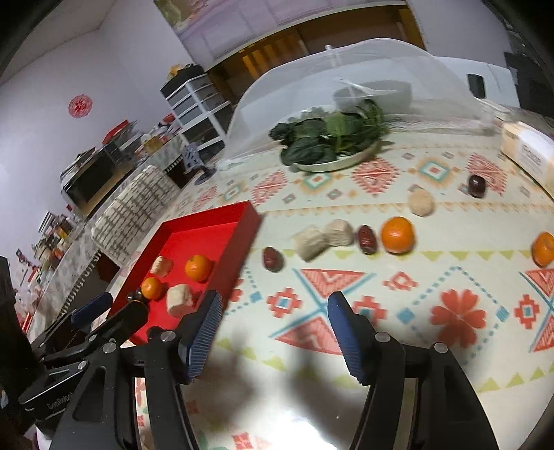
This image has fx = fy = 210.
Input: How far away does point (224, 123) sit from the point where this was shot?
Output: 135.0cm.
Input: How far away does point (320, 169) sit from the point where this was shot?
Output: 32.4cm.
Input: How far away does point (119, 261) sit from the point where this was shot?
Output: 60.5cm.
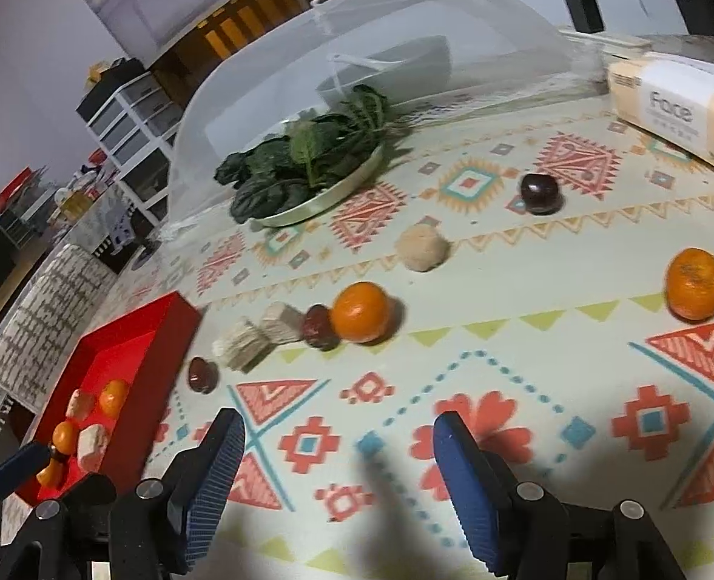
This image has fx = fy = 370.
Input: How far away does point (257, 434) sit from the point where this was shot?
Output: 20.3cm.
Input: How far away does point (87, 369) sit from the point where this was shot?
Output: 39.2cm.
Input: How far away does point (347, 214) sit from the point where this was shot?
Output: 33.4cm.
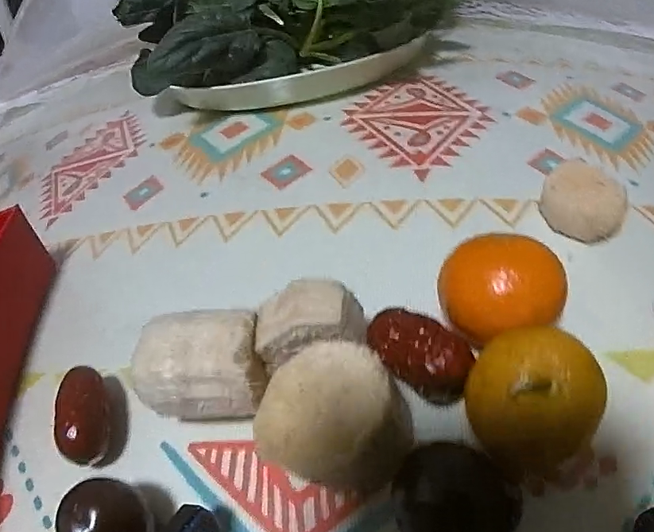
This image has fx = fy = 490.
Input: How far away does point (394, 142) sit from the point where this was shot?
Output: 21.5cm.
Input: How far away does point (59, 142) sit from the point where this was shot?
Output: 29.7cm.
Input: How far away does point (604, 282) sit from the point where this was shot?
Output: 14.4cm.
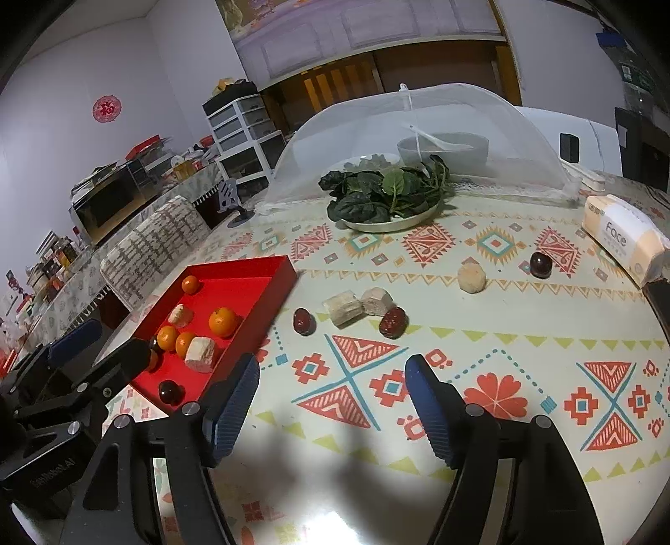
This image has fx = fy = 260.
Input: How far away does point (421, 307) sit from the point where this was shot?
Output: 24.5cm.
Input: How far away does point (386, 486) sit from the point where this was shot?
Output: 13.4cm.
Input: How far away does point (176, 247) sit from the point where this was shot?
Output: 73.5cm.
